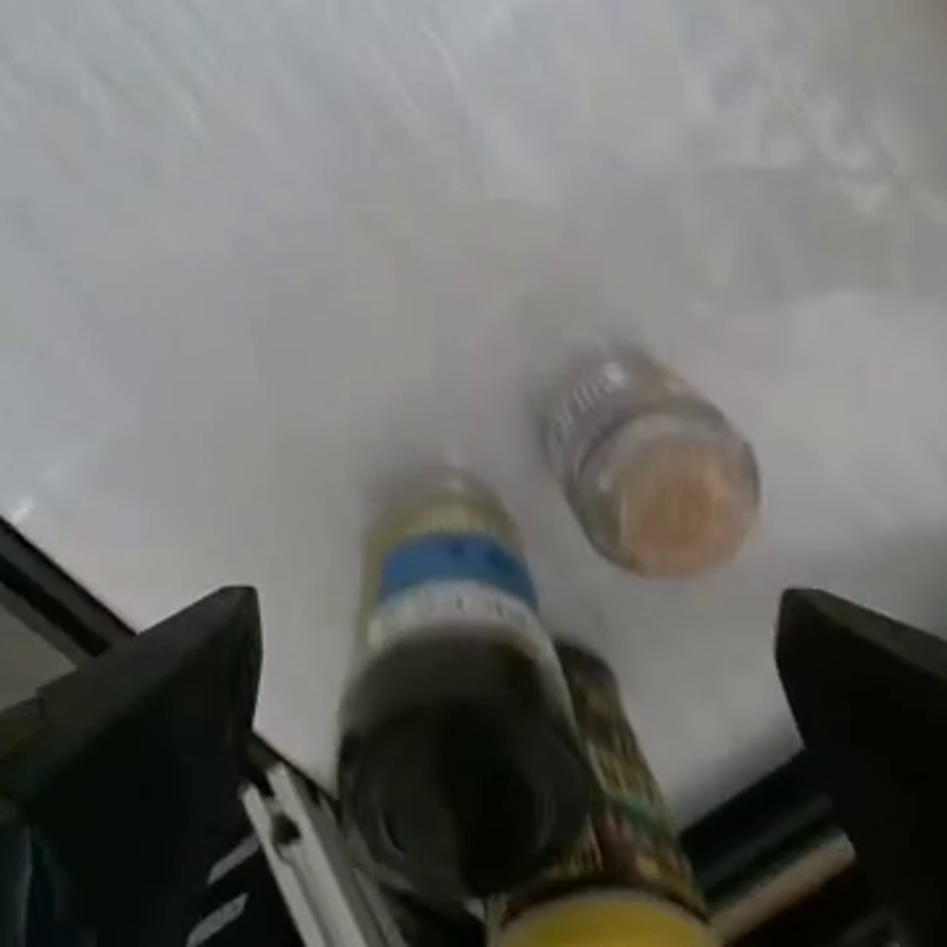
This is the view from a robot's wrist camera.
The lid at [466, 777] — how wide is it in reality? Use cm. Roughly is fine. Leave out the unit. -> 4
What's the depth of the lid at [466, 777] in this frame? Use cm. Roughly is fine. Leave out the unit. -> 14
